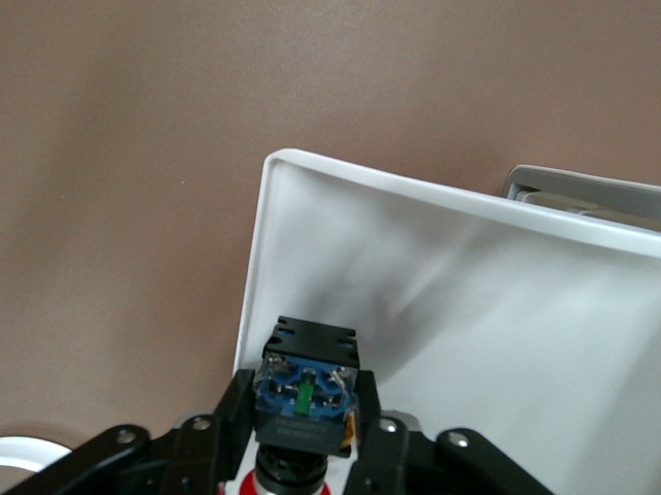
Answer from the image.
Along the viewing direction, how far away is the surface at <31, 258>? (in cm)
30.6 centimeters
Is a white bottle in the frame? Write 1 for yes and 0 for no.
0
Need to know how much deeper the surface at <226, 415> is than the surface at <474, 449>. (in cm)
2.2 centimeters
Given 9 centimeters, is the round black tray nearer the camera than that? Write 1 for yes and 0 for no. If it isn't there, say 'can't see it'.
can't see it
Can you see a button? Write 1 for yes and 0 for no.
1
